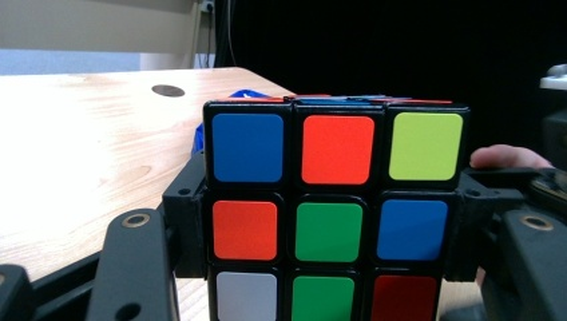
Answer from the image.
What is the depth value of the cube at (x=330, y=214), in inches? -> From the lens, the cube at (x=330, y=214) is about 2.9 inches away.
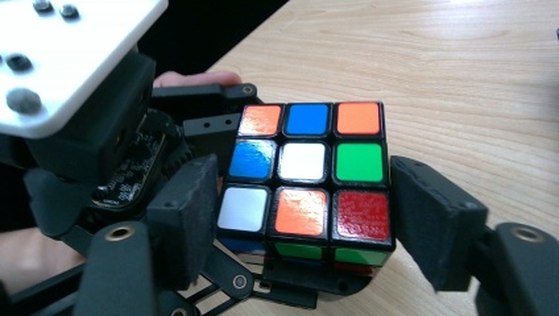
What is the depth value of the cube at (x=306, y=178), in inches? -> From the lens, the cube at (x=306, y=178) is about 3.5 inches away.
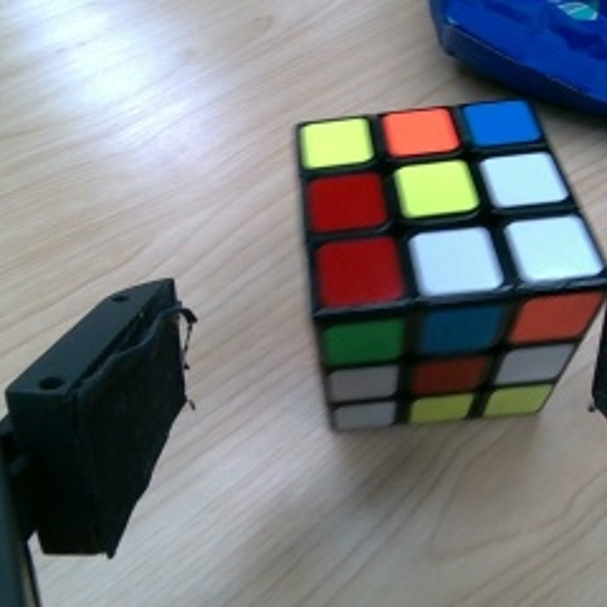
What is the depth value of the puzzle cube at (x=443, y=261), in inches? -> From the lens, the puzzle cube at (x=443, y=261) is about 4.1 inches away.
